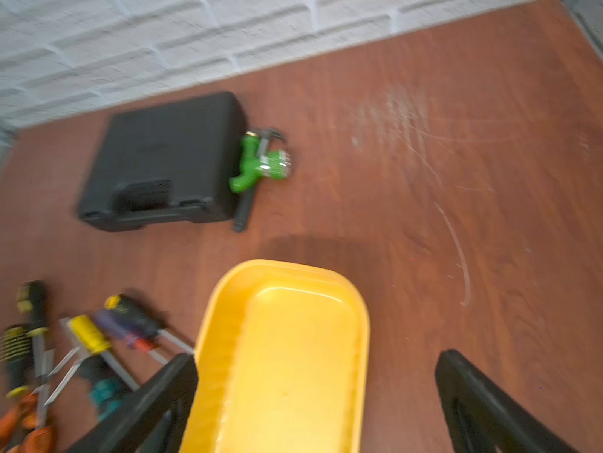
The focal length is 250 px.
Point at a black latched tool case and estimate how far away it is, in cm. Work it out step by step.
Location: (168, 157)
Edge pixels: (91, 169), (240, 154)
Apparent size = sqrt((240 - 91)**2 + (169 - 154)**2) = 150 px
True size ~ 22.6 cm
Depth = focal length * true size / apparent size = 250 * 22.6 / 150 = 37.7 cm
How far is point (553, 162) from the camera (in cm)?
32.8
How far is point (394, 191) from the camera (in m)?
0.348
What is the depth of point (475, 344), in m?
0.268
